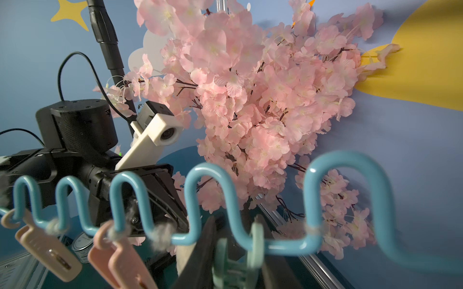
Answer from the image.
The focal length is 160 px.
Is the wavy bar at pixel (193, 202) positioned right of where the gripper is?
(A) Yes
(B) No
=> B
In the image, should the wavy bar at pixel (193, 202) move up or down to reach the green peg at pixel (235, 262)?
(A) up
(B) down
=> B
